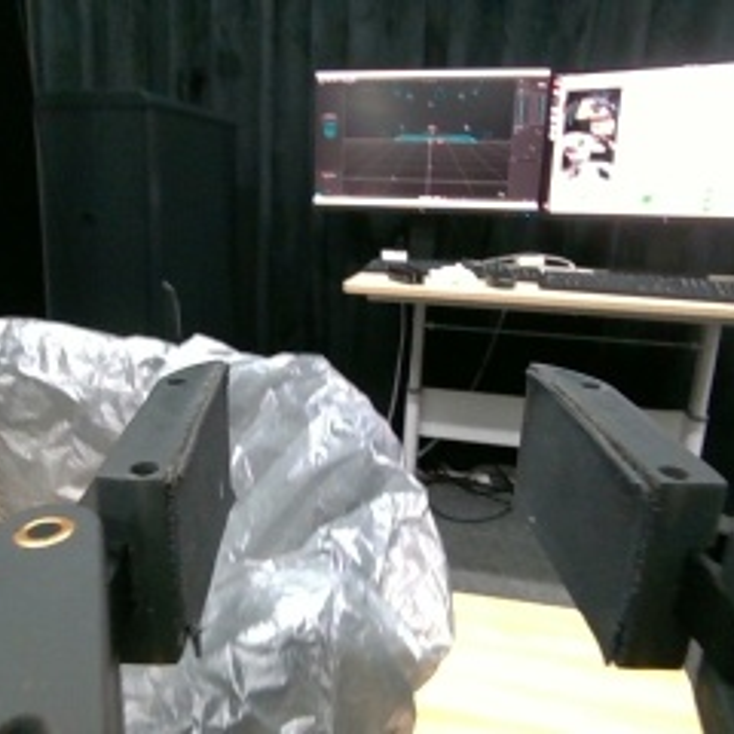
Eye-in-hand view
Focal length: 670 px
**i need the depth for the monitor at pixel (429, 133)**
1.71 meters

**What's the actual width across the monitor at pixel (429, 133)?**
0.34 meters

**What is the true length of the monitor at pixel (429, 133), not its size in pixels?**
0.59 meters

